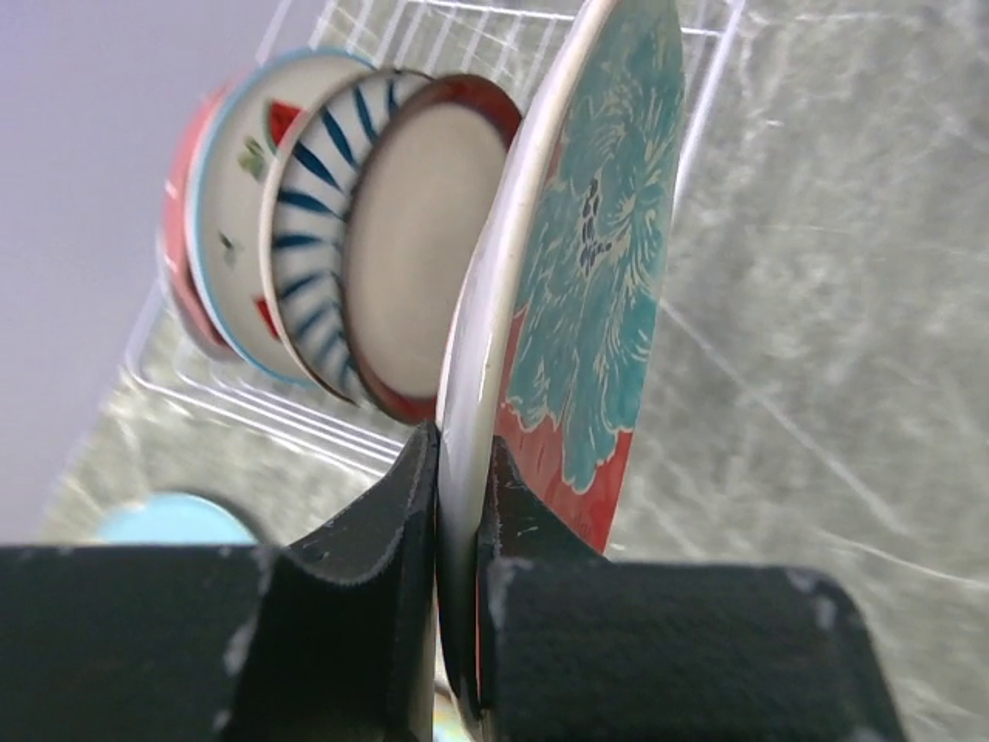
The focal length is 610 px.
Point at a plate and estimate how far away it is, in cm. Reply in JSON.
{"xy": [331, 139], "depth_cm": 31.9}
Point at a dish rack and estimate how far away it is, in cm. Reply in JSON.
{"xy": [499, 39], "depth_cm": 51.3}
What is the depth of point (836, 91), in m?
0.438
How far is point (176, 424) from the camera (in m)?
0.512
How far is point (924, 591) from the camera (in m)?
0.365
